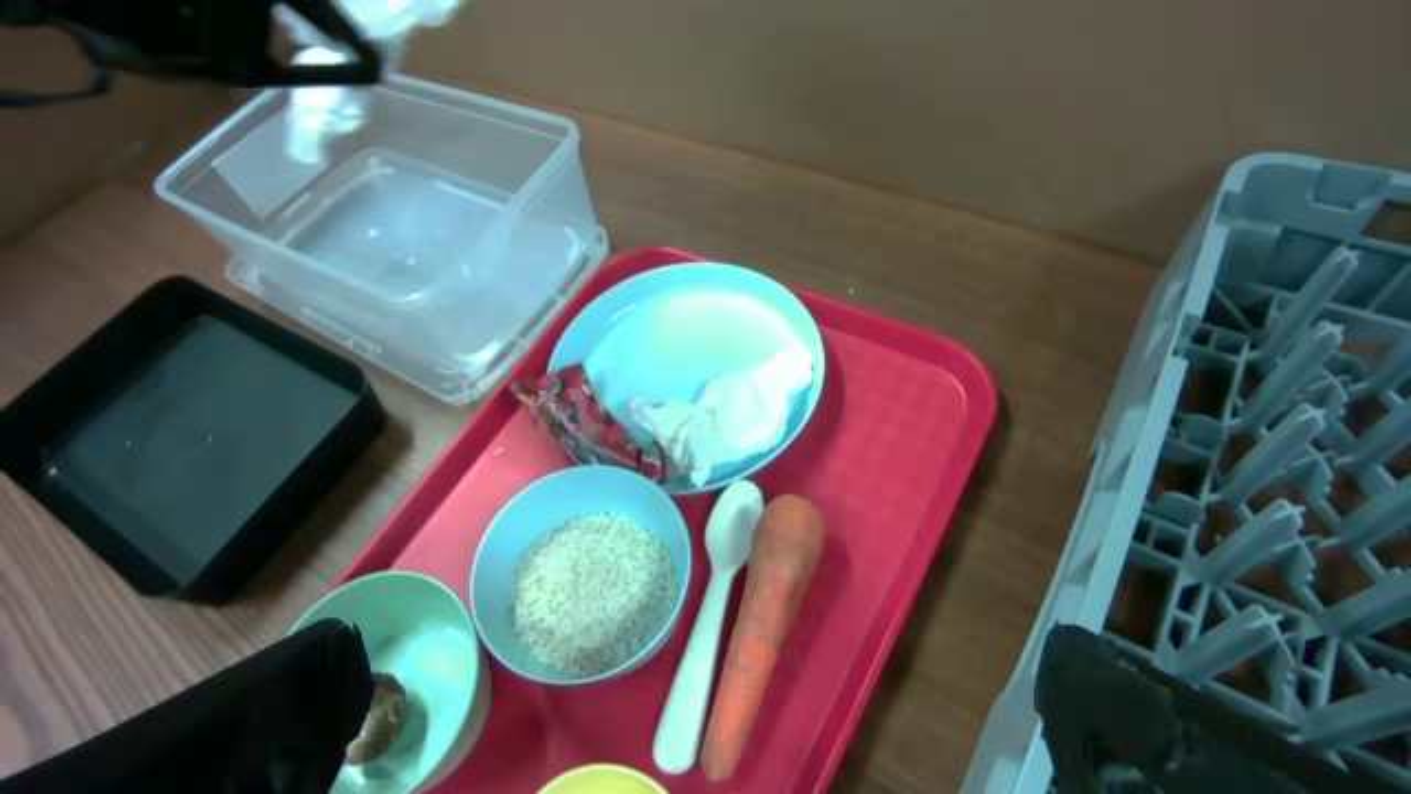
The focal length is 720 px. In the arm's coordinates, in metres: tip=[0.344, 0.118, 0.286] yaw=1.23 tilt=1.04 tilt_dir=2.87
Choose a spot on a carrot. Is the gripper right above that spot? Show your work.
Carrot: at (785, 552)
Going straight down, the gripper lands: below the image
Gap right in the image ≈ 0.012 m
Gap up in the image ≈ 0.119 m
Image right, in the arm's axes = (cos(yaw), sin(yaw)) = (cos(1.23), sin(1.23)) = (0.334, 0.942)
Image up, in the arm's axes = (-sin(yaw), cos(yaw)) = (-0.942, 0.334)
Move = gap right × image right + gap up × image up = 0.012 × (0.334, 0.942) + 0.119 × (-0.942, 0.334) = (-0.108, 0.051) m
Goal = tip + move = (0.344, 0.118) + (-0.108, 0.051) = (0.236, 0.169) m
Distance to move = √((-0.108)² + 0.051²) = 0.119 m
Lined up (within 0.02 m)? 0.119 ≥ 0.02, so no
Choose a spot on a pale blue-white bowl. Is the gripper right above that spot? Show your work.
Pale blue-white bowl: at (585, 488)
Going straight down, the gripper lands: below the image
Gap right in the image ≈ -0.100 m
Gap up in the image ≈ 0.164 m
Image right, in the arm's axes = (cos(yaw), sin(yaw)) = (cos(1.23), sin(1.23)) = (0.334, 0.942)
Image up, in the arm's axes = (-sin(yaw), cos(yaw)) = (-0.942, 0.334)
Move = gap right × image right + gap up × image up = -0.100 × (0.334, 0.942) + 0.164 × (-0.942, 0.334) = (-0.188, -0.039) m
Goal = tip + move = (0.344, 0.118) + (-0.188, -0.039) = (0.156, 0.079) m
Distance to move = √((-0.188)² + (-0.039)²) = 0.192 m
Lined up (within 0.02 m)? 0.192 ≥ 0.02, so no
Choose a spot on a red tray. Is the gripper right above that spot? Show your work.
Red tray: at (878, 459)
Going straight down, the gripper lands: below the image
Gap right in the image ≈ 0.071 m
Gap up in the image ≈ 0.190 m
Image right, in the arm's axes = (cos(yaw), sin(yaw)) = (cos(1.23), sin(1.23)) = (0.334, 0.942)
Image up, in the arm's axes = (-sin(yaw), cos(yaw)) = (-0.942, 0.334)
Move = gap right × image right + gap up × image up = 0.071 × (0.334, 0.942) + 0.190 × (-0.942, 0.334) = (-0.155, 0.130) m
Goal = tip + move = (0.344, 0.118) + (-0.155, 0.130) = (0.189, 0.248) m
Distance to move = √((-0.155)² + 0.130²) = 0.202 m
Lined up (within 0.02 m)? 0.202 ≥ 0.02, so no
